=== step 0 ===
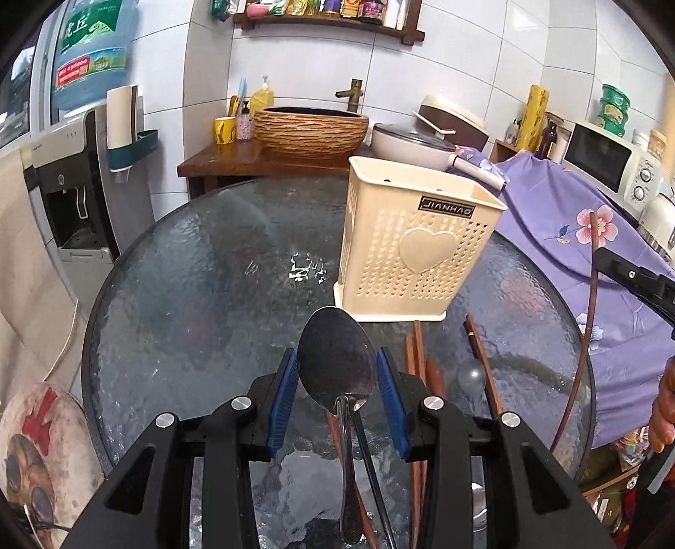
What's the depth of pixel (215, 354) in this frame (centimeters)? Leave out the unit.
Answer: 22.5
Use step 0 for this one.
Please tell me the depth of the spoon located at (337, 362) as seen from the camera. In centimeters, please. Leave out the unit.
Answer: 11.4
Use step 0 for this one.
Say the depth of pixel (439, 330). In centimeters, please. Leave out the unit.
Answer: 28.6
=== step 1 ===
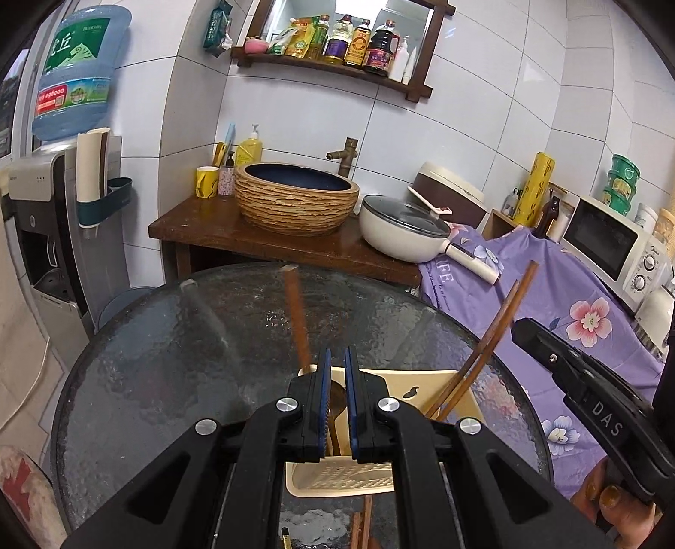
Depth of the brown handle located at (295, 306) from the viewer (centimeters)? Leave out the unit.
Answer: 14.9
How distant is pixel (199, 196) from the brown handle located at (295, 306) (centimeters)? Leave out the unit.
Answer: 88.9
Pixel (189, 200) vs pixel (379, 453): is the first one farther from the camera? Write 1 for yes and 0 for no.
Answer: 1
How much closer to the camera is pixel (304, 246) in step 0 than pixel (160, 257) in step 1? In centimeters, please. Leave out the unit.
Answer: 33.4
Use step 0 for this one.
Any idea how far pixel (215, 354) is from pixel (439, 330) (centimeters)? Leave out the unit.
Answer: 24.4
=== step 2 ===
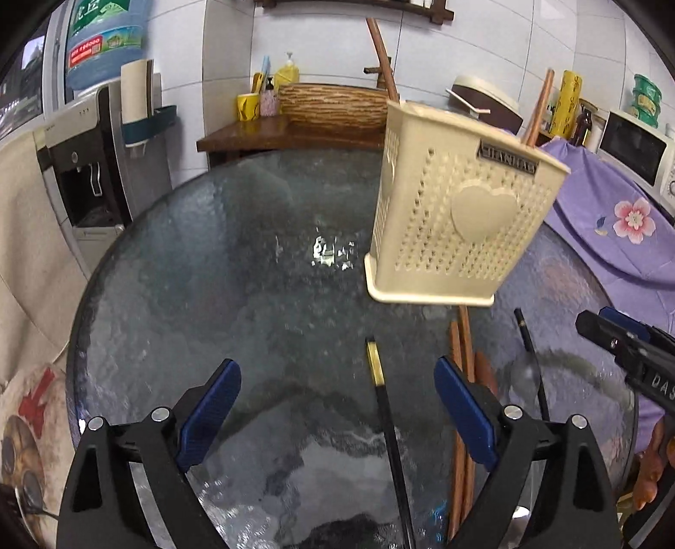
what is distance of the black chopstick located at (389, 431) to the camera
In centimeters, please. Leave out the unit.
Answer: 14.5
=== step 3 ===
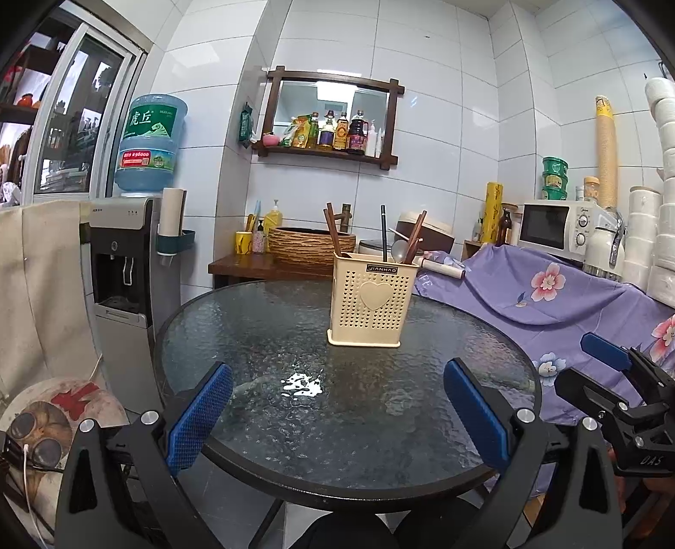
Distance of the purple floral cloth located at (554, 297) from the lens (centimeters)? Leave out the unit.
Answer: 69.4
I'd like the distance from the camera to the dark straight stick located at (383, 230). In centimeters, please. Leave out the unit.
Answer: 50.1
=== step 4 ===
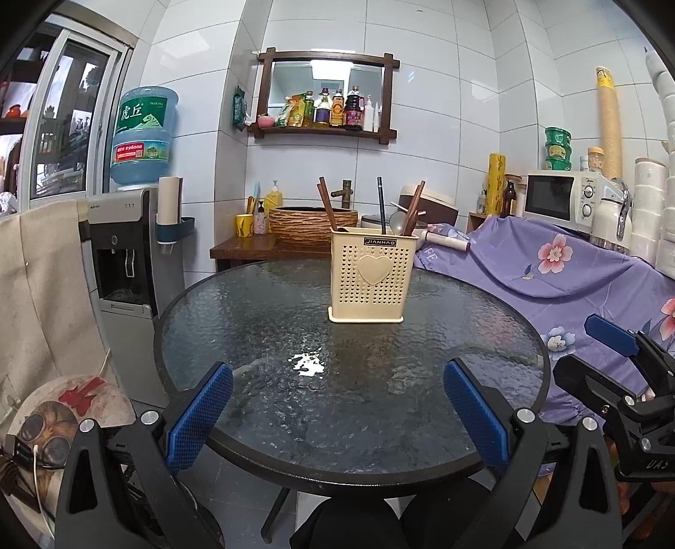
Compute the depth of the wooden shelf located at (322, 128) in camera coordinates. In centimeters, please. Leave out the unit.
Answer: 116.6
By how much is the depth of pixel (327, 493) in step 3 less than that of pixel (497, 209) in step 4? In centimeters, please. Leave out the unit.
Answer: 104.0
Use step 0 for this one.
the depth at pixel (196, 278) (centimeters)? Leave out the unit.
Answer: 30.0
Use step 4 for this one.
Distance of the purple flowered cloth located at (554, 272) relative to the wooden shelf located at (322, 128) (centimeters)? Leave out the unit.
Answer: 119.0
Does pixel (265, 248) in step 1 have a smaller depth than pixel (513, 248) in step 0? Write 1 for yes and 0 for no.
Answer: 0
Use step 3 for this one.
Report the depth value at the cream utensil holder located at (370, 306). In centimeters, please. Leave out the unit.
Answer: 44.2
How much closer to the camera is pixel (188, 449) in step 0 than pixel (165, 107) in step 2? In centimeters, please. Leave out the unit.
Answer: 48.2
